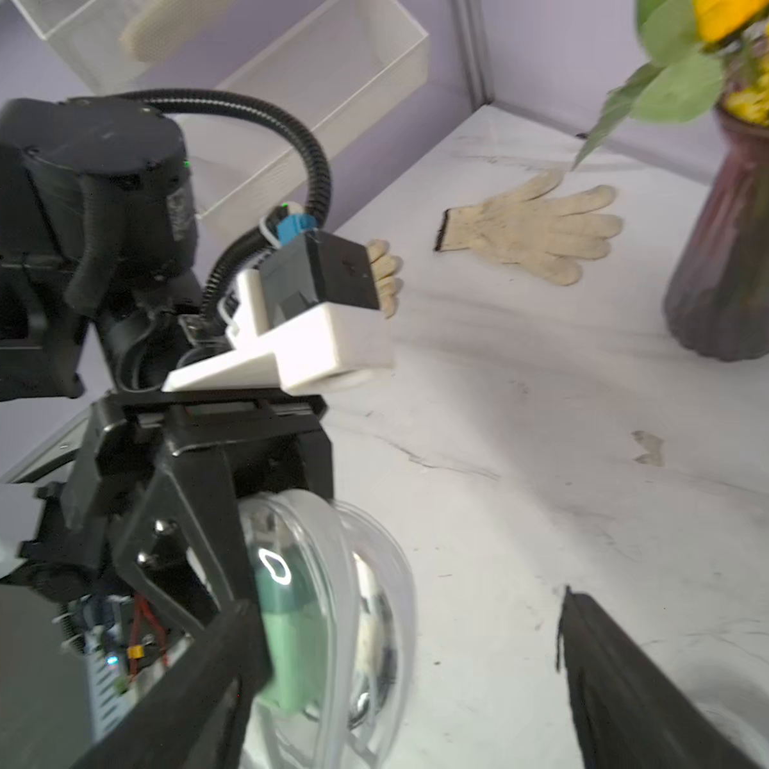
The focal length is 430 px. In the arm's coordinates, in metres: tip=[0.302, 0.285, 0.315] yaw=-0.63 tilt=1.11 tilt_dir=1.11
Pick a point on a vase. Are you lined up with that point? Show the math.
Vase: at (746, 270)
Where the gripper would land if lowered vertically: (531, 680)
Gap right in the image ≈ 0.204 m
Gap up in the image ≈ 0.235 m
Image right, in the arm's axes = (cos(yaw), sin(yaw)) = (cos(-0.63), sin(-0.63)) = (0.808, -0.589)
Image up, in the arm's axes = (-sin(yaw), cos(yaw)) = (0.589, 0.808)
Move = gap right × image right + gap up × image up = 0.204 × (0.808, -0.589) + 0.235 × (0.589, 0.808) = (0.303, 0.070) m
Target = tip + move = (0.302, 0.285) + (0.303, 0.070) = (0.605, 0.355) m
Distance to move = √(0.303² + 0.070²) = 0.311 m
Lined up (within 0.02 m)? 0.311 ≥ 0.02, so no
